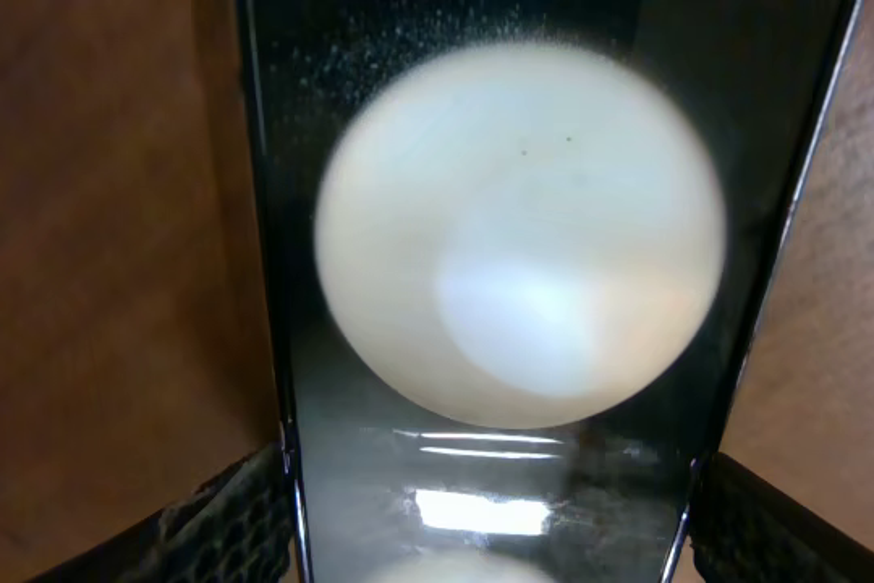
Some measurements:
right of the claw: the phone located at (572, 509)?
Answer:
Yes
